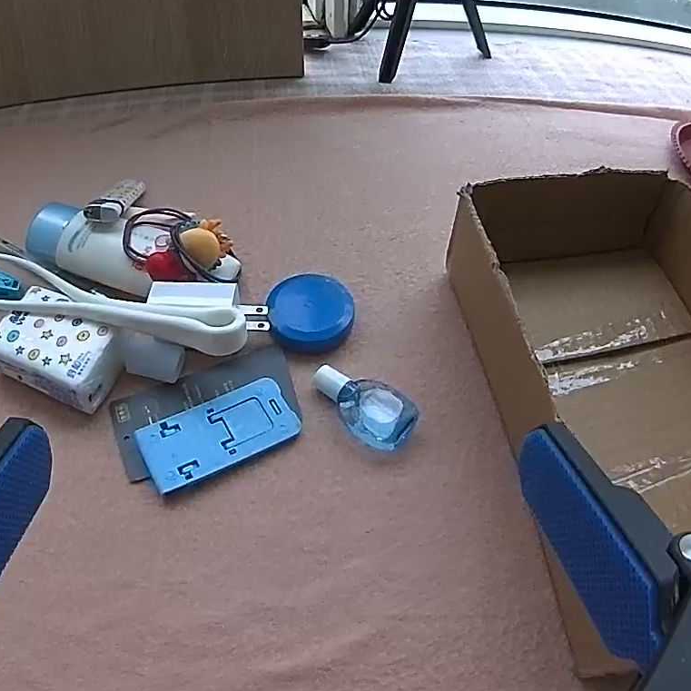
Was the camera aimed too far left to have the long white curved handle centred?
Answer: no
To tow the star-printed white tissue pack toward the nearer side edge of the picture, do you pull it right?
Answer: no
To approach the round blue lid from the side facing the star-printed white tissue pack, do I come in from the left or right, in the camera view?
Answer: left
